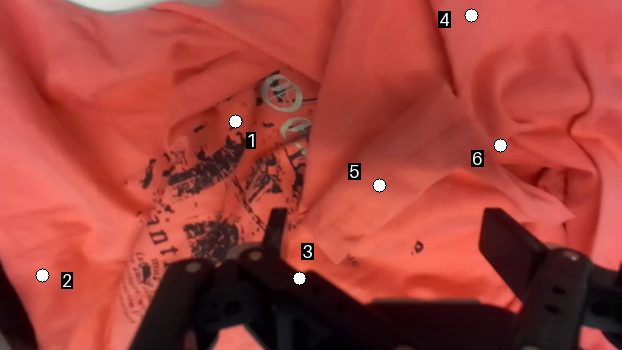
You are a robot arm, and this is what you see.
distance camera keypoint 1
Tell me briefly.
Roughly 20.5 centimeters.
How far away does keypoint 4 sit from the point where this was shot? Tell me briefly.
Around 18.5 centimeters.
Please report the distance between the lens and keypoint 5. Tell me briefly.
About 19.8 centimeters.
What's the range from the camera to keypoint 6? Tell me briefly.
Looks like 21.0 centimeters.
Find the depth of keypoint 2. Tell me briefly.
Roughly 23.9 centimeters from the viewpoint.
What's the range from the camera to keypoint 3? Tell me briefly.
Close to 9.6 centimeters.
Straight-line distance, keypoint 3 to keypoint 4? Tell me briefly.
About 16.6 centimeters.
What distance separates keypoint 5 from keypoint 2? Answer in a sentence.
They're about 23.0 centimeters apart.
